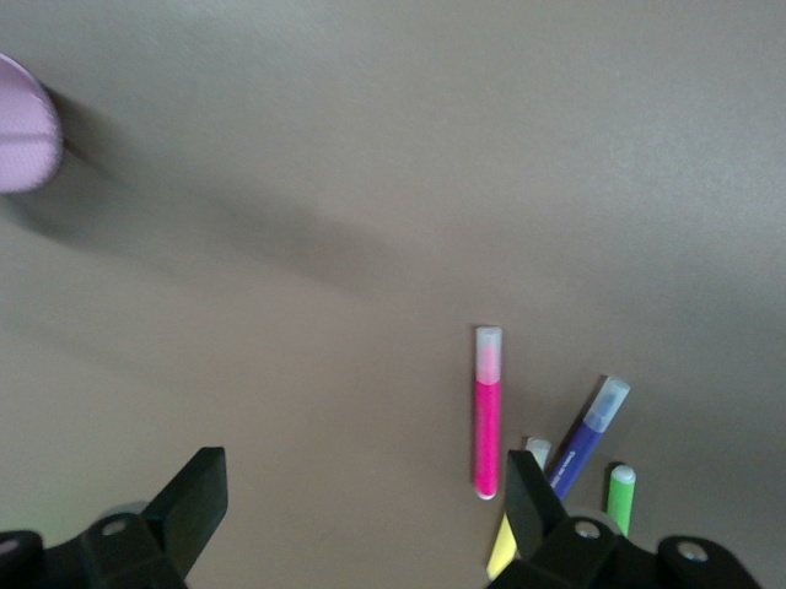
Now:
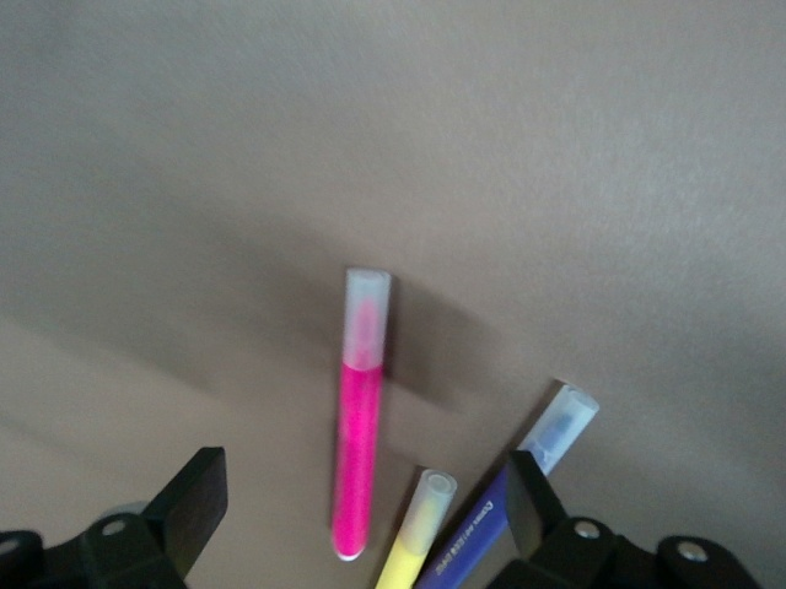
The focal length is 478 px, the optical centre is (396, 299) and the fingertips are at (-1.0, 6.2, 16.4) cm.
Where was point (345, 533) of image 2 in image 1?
[484, 481]
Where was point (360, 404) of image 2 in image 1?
[490, 403]
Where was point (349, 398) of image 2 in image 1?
[483, 400]
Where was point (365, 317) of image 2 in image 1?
[489, 354]
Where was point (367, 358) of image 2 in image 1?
[492, 377]
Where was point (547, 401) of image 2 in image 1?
[598, 388]
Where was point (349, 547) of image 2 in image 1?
[487, 490]
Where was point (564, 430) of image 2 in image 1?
[611, 403]
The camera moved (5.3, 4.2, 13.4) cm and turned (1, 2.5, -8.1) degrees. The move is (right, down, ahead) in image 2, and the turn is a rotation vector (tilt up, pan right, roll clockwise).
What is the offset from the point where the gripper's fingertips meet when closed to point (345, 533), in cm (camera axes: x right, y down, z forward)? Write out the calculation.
In image 1: (484, 481)
Lens distortion: small
Without the rotation = (484, 481) rotated by (-1, -2.5, 8.1) degrees = (436, 499)
Shift in x = 436 - 345 = 91 px
Pixels from centre = 436 - 396 = 40 px
Depth = (focal length * move right - pixels from centre * move ahead) / shift = (478 * 5.3 - 40 * 13.4) / 91 = (2533.4 - 536) / 91 = 1997.4 / 91 = 21.9 cm
Right of the camera = (x - centre x) * depth / focal length = (345 - 396) * 21.9 / 478 = -2.3 cm
Down from the camera = (y - centre y) * depth / focal length = (533 - 299) * 21.9 / 478 = 10.7 cm
Offset = (right, down, depth) - fingertips = (-2.3, 10.7, 21.9) - (-1.0, 6.2, 16.4) = (-1.3, 4.5, 5.5) cm
If I closed now, would that point be between the fingertips? no
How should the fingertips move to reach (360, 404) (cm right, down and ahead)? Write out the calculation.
In image 1: (490, 403)
Lens distortion: small
Without the rotation = (490, 403) rotated by (-1, -2.5, 8.1) degrees = (453, 422)
Shift in x = 453 - 360 = 93 px
Pixels from centre = 453 - 396 = 57 px
Depth = (focal length * move right - pixels from centre * move ahead) / shift = (478 * 5.3 - 57 * 13.4) / 93 = (2533.4 - 763.8) / 93 = 1769.6 / 93 = 19.0 cm
Right of the camera = (x - centre x) * depth / focal length = (360 - 396) * 19.0 / 478 = -1.4 cm
Down from the camera = (y - centre y) * depth / focal length = (404 - 299) * 19.0 / 478 = 4.2 cm
Offset = (right, down, depth) - fingertips = (-1.4, 4.2, 19.0) - (-1.0, 6.2, 16.4) = (-0.4, -2.0, 2.6) cm
If I closed now, would that point be between the fingertips? no
